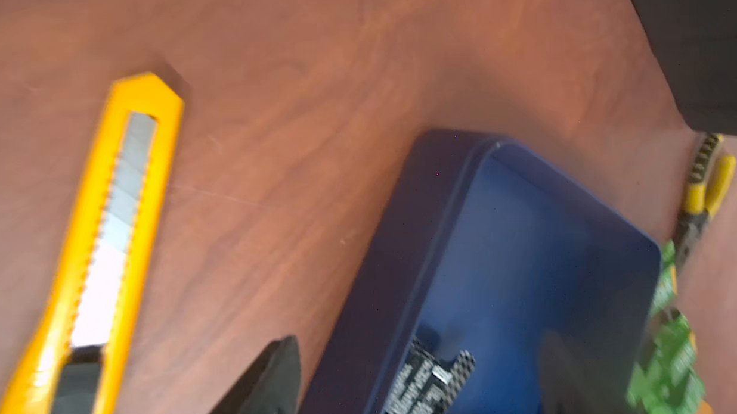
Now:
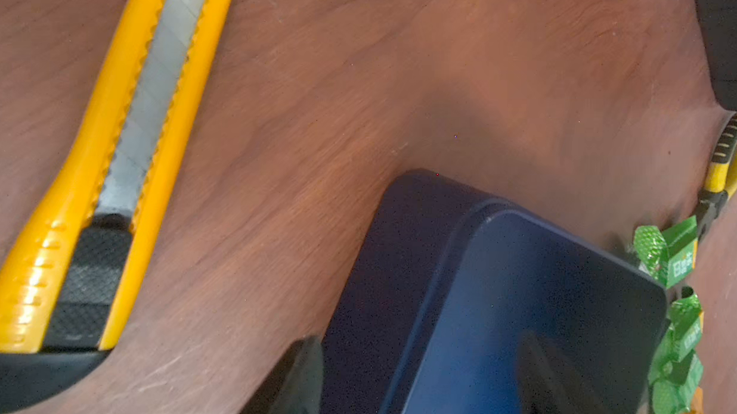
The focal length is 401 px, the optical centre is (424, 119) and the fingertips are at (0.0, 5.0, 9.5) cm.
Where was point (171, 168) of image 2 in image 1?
[133, 302]
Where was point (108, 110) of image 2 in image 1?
[75, 265]
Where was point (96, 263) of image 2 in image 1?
[75, 392]
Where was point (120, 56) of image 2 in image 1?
[80, 220]
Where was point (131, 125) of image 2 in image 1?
[94, 274]
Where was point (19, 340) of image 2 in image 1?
out of view
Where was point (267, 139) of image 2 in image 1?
[220, 255]
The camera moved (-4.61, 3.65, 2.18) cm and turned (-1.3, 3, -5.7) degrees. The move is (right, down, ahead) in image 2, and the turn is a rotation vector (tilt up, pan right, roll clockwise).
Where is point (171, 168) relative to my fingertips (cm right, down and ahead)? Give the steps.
In image 1: (133, 302)
Lens distortion: small, but non-square pixels can throw off triangulation
Depth ≈ 13.0 cm
Right of the camera = (x − centre x) × depth / focal length = (171 − 424) × 13.0 / 401 = -8.2 cm
Down from the camera = (y − centre y) × depth / focal length = (168 − 119) × 13.0 / 401 = 1.6 cm
From the fingertips = (right, down, depth) − fingertips = (-8.2, 1.6, 13.0) − (0.0, 5.0, 9.5) = (-8.2, -3.4, 3.5) cm
Between the fingers? no
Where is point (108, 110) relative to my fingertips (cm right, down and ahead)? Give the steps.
In image 1: (75, 265)
Lens distortion: small, but non-square pixels can throw off triangulation
Depth ≈ 11.8 cm
Right of the camera = (x − centre x) × depth / focal length = (108 − 424) × 11.8 / 401 = -9.3 cm
Down from the camera = (y − centre y) × depth / focal length = (110 − 119) × 11.8 / 401 = -0.3 cm
From the fingertips = (right, down, depth) − fingertips = (-9.3, -0.3, 11.8) − (0.0, 5.0, 9.5) = (-9.3, -5.3, 2.3) cm
Between the fingers? no
